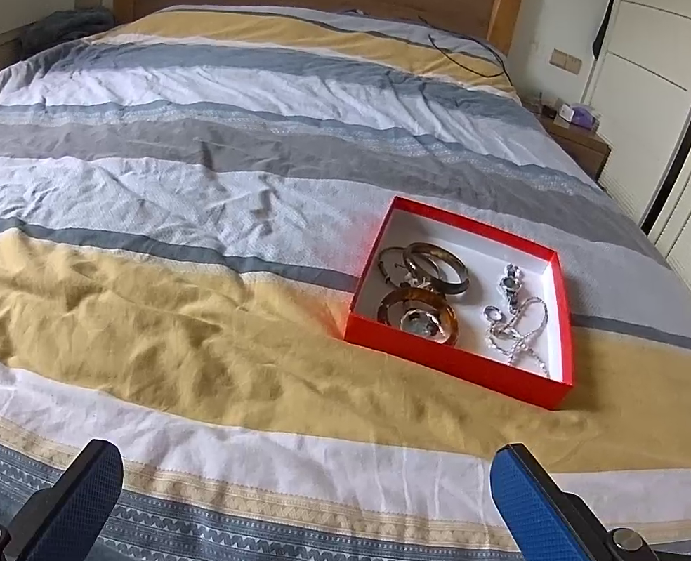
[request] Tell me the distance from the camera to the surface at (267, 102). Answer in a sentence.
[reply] I'd estimate 80.2 cm.
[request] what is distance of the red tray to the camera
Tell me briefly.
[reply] 33.5 cm.
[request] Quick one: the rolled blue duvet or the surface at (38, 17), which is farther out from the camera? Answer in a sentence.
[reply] I can't find the rolled blue duvet in this picture.
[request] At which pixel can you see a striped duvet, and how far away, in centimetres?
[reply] (185, 234), 43.2 cm
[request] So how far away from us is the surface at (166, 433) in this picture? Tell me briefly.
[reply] Roughly 25.3 cm.
